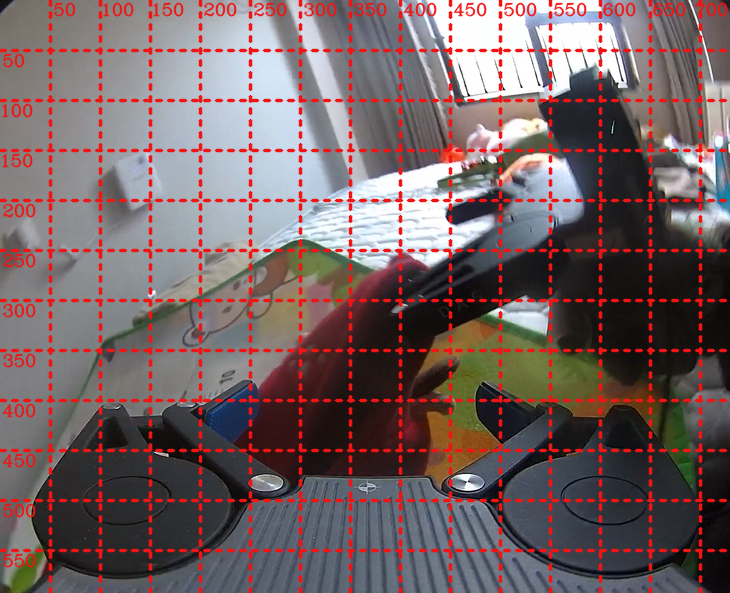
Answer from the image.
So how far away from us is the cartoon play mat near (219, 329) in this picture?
577 mm
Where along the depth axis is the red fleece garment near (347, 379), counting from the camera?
158 mm
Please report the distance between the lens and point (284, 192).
1394 mm
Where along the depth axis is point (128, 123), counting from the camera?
755 mm
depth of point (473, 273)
137 mm
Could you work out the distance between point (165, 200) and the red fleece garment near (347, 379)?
1033 mm
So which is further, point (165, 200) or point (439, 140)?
Point (439, 140)
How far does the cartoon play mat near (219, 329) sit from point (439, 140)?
1939 mm
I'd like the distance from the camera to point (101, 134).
680 mm
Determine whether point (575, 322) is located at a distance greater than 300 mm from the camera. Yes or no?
No
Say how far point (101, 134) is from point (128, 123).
105 mm
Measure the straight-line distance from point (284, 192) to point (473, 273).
1394 mm
